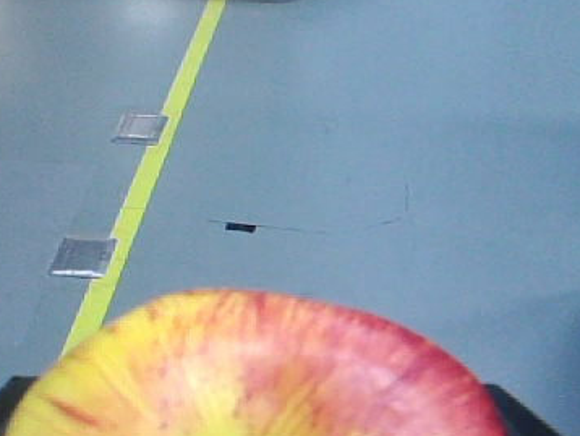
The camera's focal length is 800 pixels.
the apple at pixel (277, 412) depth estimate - 0.09 metres
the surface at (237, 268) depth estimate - 1.64 metres
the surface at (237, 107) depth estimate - 2.06 metres
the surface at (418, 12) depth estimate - 2.36 metres
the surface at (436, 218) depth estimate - 1.73 metres
